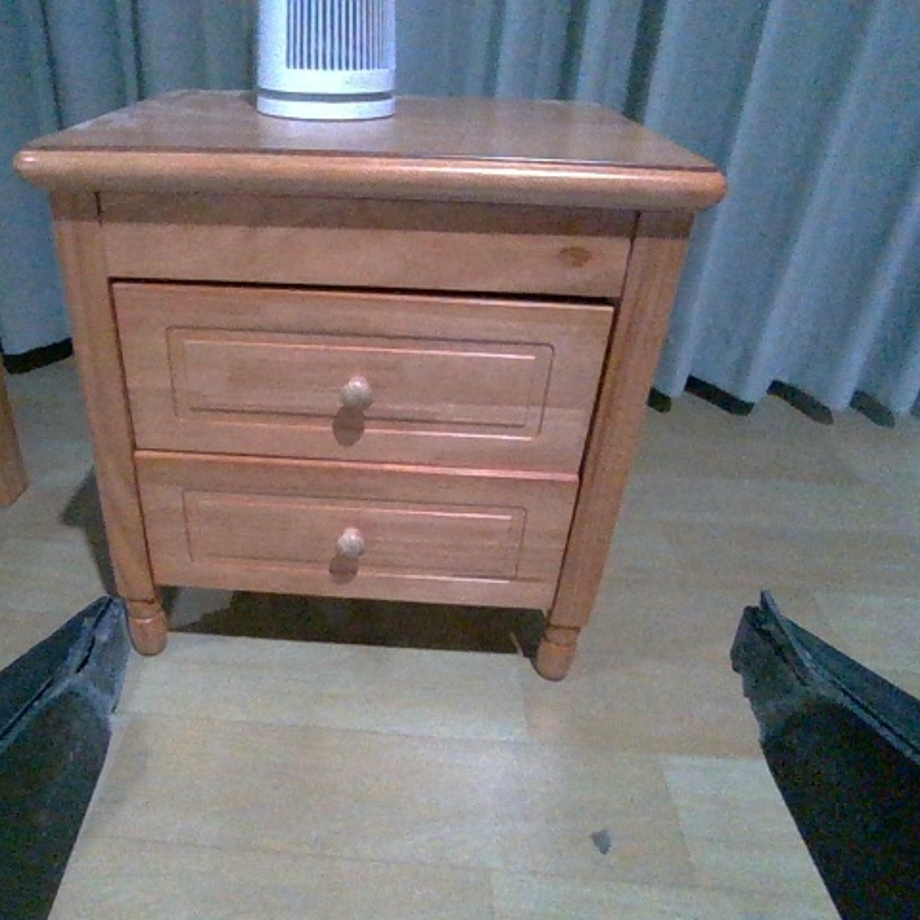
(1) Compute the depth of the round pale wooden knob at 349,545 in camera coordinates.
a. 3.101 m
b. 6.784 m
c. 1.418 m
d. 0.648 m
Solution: d. 0.648 m
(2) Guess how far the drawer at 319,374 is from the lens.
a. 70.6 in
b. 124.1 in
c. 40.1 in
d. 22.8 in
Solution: d. 22.8 in
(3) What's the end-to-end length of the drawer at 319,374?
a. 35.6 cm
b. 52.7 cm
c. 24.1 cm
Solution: a. 35.6 cm
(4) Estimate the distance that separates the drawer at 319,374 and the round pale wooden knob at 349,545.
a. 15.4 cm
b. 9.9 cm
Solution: a. 15.4 cm
